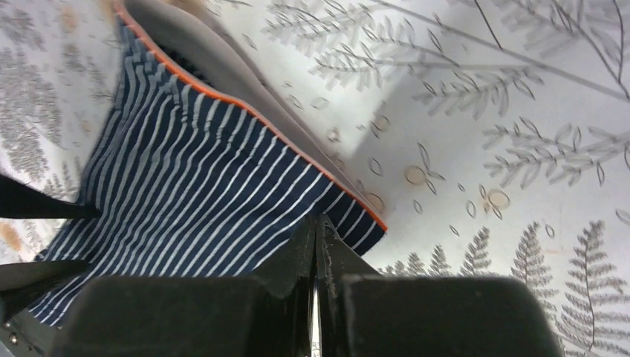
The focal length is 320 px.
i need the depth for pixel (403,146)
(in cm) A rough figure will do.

14

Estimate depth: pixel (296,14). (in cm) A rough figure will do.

14

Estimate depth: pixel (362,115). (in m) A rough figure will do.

0.14

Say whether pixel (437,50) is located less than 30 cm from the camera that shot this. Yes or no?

yes

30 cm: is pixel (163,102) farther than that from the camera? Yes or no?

no

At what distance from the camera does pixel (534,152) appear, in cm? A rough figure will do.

12

